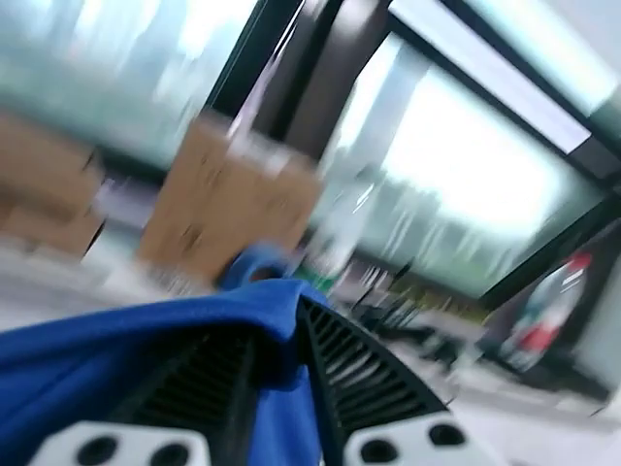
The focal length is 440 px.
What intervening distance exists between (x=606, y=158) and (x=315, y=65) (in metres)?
0.633

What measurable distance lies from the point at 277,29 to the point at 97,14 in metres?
0.227

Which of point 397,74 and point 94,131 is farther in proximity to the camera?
point 397,74

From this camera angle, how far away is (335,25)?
0.635 m

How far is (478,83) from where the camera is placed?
0.759 meters

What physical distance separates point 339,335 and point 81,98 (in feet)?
1.892

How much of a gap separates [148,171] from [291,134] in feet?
0.698

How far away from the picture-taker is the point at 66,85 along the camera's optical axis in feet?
1.829

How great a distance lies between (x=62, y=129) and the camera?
0.569 metres

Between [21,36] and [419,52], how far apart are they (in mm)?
557

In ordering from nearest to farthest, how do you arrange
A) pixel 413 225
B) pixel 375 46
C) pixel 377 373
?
pixel 377 373 → pixel 375 46 → pixel 413 225

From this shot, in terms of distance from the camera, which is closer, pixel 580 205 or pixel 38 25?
pixel 38 25

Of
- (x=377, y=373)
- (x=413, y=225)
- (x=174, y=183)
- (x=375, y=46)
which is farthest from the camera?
(x=413, y=225)

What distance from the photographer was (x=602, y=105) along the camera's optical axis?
78.4cm

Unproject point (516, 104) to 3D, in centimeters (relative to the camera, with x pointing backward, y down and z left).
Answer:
(-78.9, -21.8, -37.7)

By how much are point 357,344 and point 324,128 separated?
2.000ft

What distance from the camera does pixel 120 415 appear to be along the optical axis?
8.2 cm

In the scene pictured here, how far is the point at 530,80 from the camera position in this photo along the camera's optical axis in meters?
0.759

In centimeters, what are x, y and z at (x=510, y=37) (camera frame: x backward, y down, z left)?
(-72.0, -30.9, -33.4)

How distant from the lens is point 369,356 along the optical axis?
10.1 centimetres

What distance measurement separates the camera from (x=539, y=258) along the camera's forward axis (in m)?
0.946

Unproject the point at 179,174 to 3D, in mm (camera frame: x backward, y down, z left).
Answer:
(-514, -61, 146)

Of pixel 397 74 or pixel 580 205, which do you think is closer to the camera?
pixel 397 74
